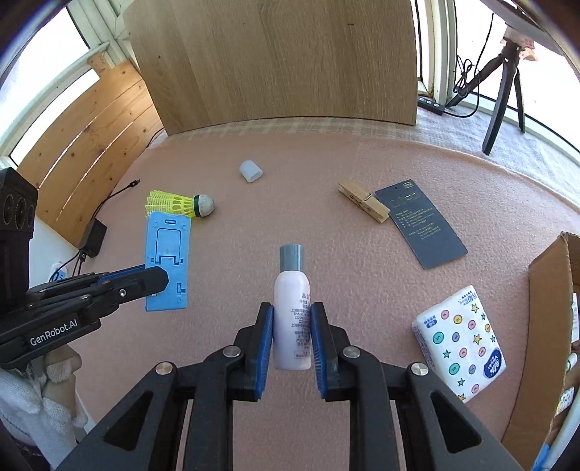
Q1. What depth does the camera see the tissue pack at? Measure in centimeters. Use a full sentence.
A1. Relative to the camera, the tissue pack sits at a depth of 10.6 centimetres.

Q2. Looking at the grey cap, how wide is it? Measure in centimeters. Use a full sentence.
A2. For the grey cap, the width is 1.4 centimetres.

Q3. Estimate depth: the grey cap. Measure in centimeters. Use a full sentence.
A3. The grey cap appears at a camera distance of 12.9 centimetres.

